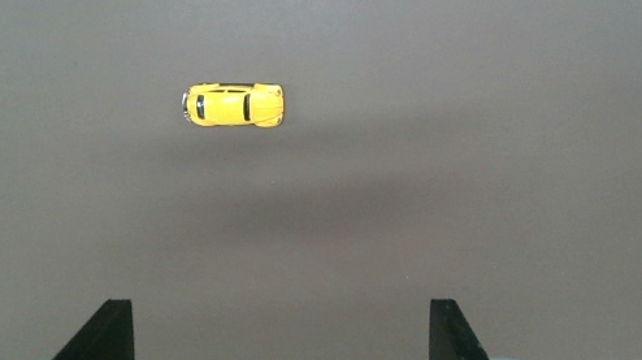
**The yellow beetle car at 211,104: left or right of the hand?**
left

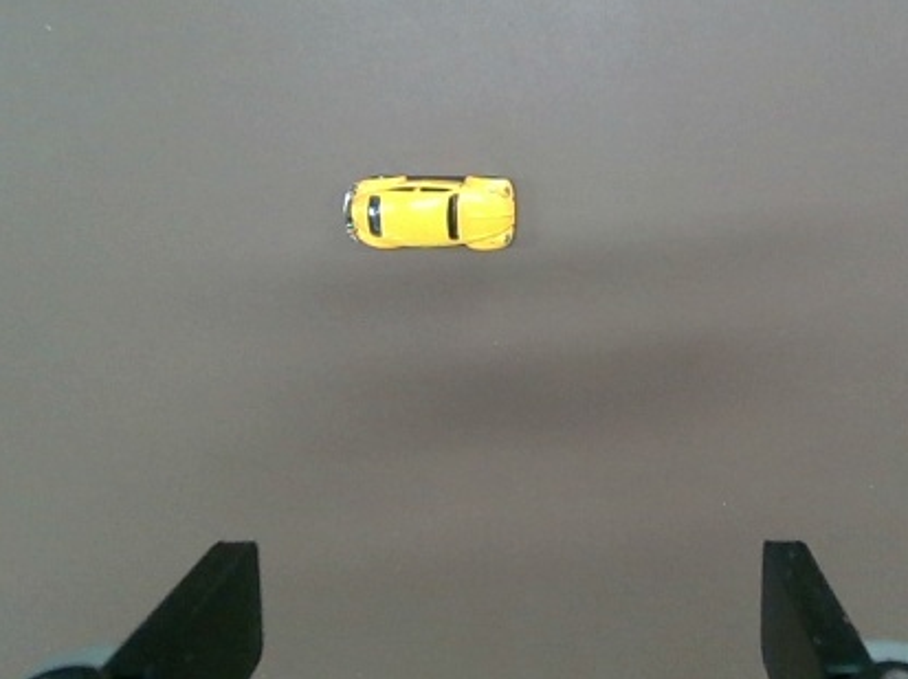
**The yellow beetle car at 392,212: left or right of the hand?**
left

